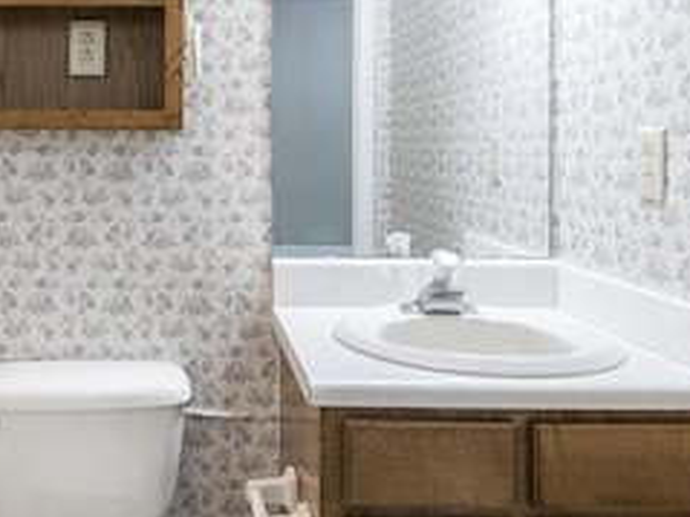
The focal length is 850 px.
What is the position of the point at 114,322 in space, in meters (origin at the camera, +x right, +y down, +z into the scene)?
(-0.54, 0.15, 1.95)

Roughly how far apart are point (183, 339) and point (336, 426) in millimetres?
708

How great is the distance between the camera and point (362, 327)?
1668 mm

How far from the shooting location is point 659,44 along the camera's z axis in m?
1.60

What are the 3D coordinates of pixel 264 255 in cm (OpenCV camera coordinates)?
(-20, -1, 199)

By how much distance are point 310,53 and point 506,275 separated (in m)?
0.67

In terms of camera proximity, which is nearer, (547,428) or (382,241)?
(547,428)

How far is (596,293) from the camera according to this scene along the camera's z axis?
1880 millimetres

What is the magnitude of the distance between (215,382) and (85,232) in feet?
1.51

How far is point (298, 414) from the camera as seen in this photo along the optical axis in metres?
1.68

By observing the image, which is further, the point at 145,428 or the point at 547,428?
the point at 145,428

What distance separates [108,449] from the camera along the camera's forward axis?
180 centimetres

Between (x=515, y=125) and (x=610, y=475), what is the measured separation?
0.86 meters

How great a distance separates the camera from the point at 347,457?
54.4 inches

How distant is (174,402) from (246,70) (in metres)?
0.75

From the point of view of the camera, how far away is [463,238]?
6.71ft

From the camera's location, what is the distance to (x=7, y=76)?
72.6 inches

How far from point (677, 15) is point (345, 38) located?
0.69 meters

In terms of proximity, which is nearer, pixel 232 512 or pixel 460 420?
pixel 460 420

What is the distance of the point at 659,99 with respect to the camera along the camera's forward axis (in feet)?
5.28

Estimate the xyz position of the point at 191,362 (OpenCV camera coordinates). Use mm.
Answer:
(-364, 237, 1994)
